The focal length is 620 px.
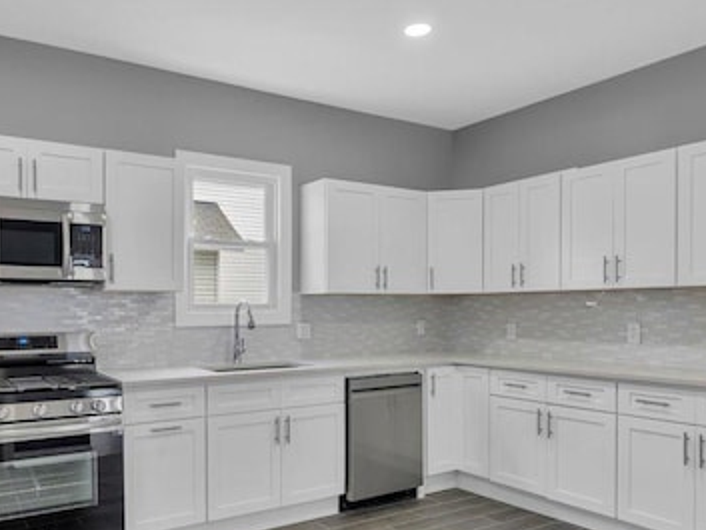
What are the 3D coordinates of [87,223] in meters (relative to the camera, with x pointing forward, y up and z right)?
(3.27, 0.23, -1.46)

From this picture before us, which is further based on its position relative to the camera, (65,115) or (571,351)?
(571,351)

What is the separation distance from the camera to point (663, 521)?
3494mm

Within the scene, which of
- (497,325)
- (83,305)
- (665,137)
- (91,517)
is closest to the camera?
(91,517)

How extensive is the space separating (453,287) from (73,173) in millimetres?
2926

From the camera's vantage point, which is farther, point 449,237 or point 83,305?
point 449,237

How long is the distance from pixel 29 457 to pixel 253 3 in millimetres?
2505

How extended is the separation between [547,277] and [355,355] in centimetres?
152

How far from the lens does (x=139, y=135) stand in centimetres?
393

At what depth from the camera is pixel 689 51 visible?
415cm

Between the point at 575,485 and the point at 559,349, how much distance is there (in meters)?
1.12

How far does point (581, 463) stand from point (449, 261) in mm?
1771

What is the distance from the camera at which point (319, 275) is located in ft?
14.8

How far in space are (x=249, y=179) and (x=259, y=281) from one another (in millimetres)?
737

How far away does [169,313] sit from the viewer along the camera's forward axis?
3.93 m

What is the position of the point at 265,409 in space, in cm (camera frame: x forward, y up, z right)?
(367, -87, -54)

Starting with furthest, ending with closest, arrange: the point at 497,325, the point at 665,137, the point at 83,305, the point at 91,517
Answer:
the point at 497,325, the point at 665,137, the point at 83,305, the point at 91,517

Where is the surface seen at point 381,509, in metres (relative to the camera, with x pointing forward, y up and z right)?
(4.14, -1.65, 0.18)

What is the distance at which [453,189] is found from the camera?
5751 millimetres

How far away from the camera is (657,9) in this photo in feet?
11.6

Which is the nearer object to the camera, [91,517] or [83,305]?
[91,517]

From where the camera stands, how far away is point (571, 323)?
4.70m

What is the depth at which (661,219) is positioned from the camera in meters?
3.89
